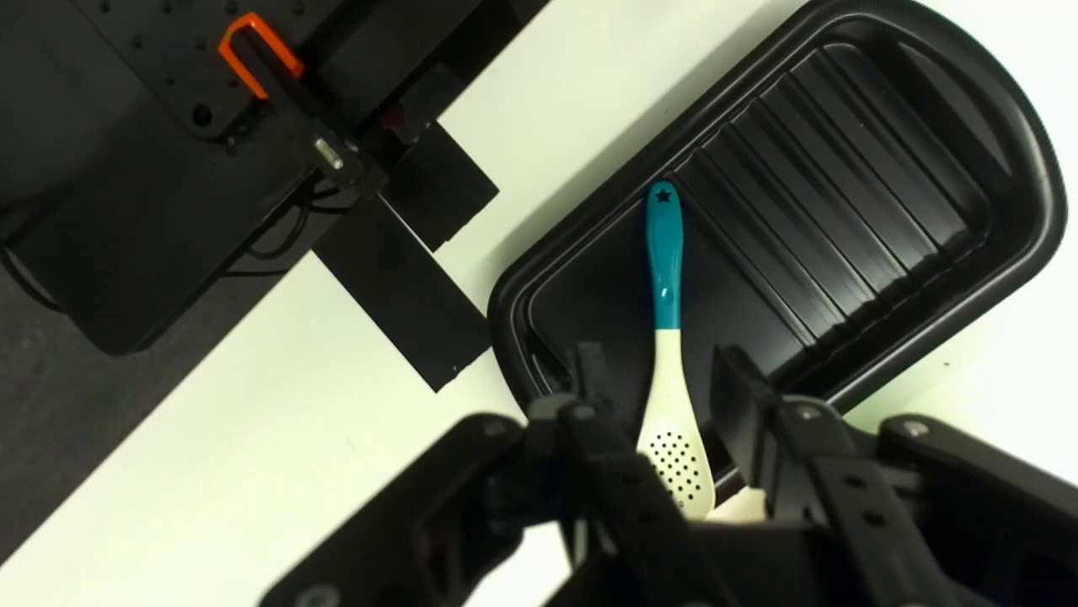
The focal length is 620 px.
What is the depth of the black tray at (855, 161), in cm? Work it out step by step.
True size ≈ 15.4 cm
Opposite edges: (667, 129), (888, 380)
Apparent size = sqrt((888 - 667)^2 + (380 - 129)^2) = 334 px
Depth = focal length * true size / apparent size = 620 * 15.4 / 334 = 28.6 cm
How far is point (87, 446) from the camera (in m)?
1.291
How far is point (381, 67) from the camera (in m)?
0.321
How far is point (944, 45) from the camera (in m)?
0.257
